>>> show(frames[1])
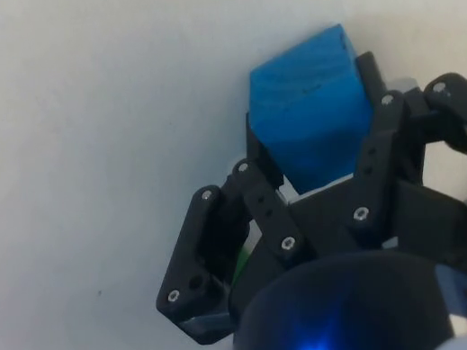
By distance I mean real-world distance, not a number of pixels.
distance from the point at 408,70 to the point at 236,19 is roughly 9 cm
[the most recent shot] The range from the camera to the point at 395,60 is 27 cm.
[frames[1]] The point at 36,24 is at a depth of 27 cm.
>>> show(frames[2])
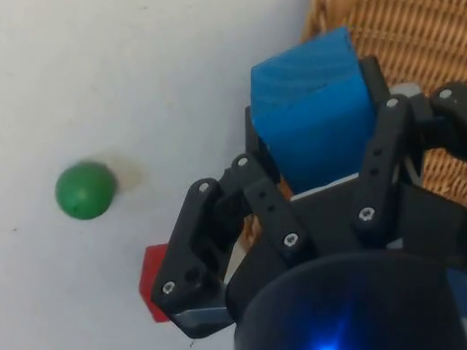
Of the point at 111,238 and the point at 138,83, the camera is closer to the point at 138,83.
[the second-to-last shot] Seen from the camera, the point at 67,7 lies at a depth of 26 cm.
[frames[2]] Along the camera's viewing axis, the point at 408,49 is 36 cm out.
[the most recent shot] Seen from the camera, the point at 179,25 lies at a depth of 37 cm.
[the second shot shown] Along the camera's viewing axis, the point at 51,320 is 57 cm out.
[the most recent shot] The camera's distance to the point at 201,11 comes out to 36 cm.
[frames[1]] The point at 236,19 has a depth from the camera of 26 cm.
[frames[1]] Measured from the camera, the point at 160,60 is 28 cm away.
